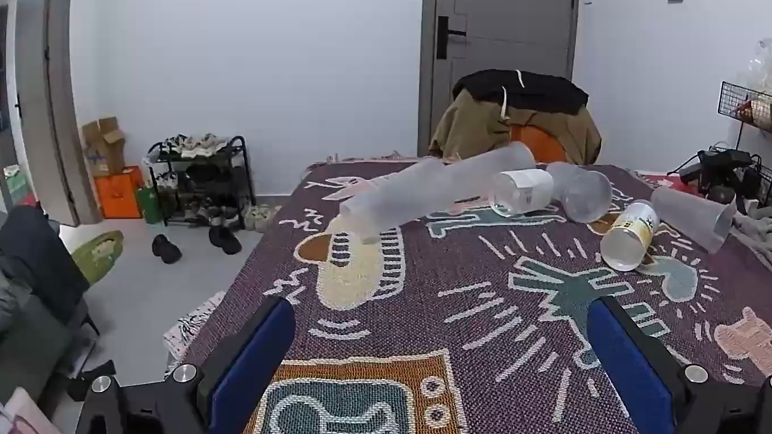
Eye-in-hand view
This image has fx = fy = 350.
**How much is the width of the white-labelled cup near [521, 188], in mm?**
Around 66 millimetres.

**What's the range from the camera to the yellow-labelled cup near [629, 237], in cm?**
Around 38.8 centimetres.

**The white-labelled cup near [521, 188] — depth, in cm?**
Around 50.2 centimetres.

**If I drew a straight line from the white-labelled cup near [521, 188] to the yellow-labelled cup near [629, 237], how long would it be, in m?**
Around 0.174 metres.

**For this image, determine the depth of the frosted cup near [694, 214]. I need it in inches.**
Around 17.7 inches.

